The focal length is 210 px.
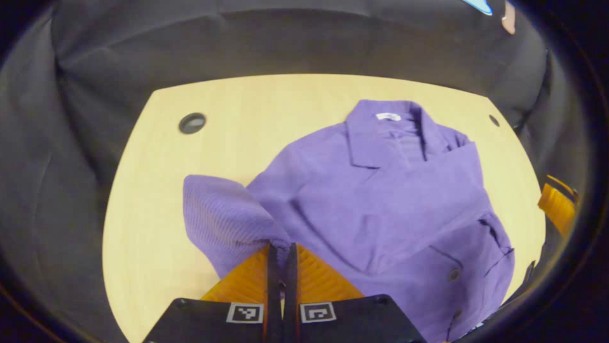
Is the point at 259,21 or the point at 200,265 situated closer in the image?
the point at 200,265

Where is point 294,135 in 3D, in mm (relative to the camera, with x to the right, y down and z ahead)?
(-16, -63, 314)

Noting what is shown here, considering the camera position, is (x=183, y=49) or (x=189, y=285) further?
(x=183, y=49)

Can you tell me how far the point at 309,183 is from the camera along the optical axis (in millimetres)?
250

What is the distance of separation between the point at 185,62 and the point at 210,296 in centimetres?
49.5

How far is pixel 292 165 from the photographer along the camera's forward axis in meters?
0.264

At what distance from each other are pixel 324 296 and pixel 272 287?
2.6cm

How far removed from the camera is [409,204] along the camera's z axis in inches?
9.72

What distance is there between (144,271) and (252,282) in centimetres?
22.7

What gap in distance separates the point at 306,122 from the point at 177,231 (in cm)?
27.6

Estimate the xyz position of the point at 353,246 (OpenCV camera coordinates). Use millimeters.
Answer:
(56, 95, 209)

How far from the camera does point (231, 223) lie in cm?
13.4

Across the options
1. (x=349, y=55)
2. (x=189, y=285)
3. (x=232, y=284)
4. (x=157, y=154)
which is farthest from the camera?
(x=349, y=55)

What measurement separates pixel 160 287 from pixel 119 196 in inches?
7.16

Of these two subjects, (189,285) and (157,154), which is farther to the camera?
(157,154)

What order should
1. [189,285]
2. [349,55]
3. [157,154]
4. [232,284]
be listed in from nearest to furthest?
[232,284] < [189,285] < [157,154] < [349,55]

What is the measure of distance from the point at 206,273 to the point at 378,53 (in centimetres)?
56.5

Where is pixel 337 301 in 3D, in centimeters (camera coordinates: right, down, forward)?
(1.6, 6.3, 7.0)

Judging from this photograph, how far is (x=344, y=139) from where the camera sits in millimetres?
303

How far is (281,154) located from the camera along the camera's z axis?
10.94 inches

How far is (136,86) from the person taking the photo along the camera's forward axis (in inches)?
14.21

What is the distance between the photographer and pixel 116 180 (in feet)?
0.781

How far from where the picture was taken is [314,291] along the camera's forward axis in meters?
0.084
